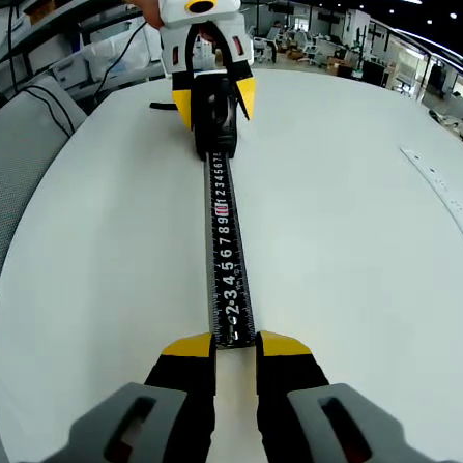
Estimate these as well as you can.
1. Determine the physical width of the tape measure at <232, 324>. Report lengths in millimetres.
24 millimetres
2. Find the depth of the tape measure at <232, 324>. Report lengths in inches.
4.6 inches
